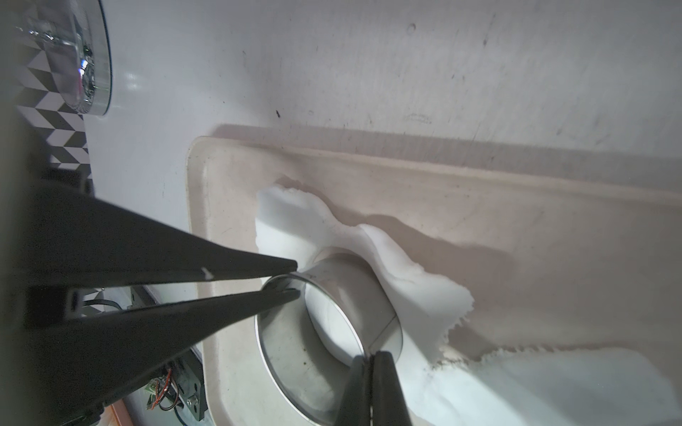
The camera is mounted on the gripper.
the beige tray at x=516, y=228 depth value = 8.7 cm
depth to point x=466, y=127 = 9.0 cm
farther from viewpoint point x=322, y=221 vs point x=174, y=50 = Point x=174, y=50
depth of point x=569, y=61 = 7.2 cm
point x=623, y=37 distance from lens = 6.6 cm
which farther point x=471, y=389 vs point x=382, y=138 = Point x=382, y=138
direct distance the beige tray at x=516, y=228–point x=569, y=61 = 5.1 cm
